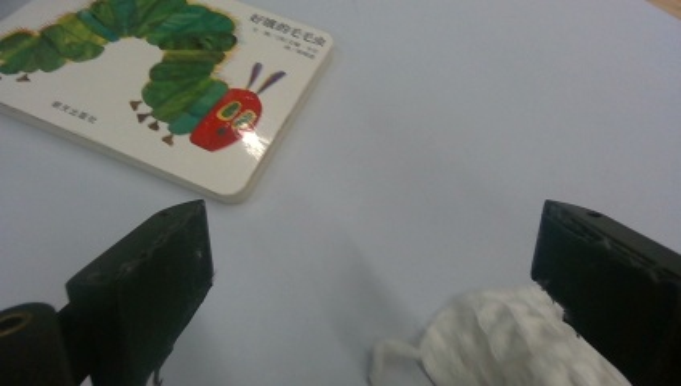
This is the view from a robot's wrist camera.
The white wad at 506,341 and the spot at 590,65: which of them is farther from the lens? The spot at 590,65 is deeper.
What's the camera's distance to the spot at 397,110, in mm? That's 208 millimetres.
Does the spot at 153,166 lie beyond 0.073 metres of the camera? yes
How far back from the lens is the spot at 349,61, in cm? 22.5 centimetres from the camera.
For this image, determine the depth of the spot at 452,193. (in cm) Maybe 18.3 centimetres.
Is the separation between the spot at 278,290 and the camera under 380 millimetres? yes
